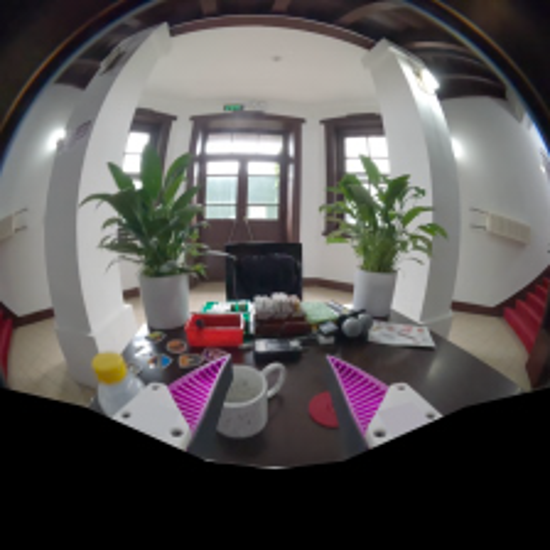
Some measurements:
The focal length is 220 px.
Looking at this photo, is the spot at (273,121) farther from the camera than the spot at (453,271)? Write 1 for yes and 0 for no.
1
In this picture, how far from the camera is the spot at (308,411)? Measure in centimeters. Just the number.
30.0
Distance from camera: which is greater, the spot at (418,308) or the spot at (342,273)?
spot at (342,273)
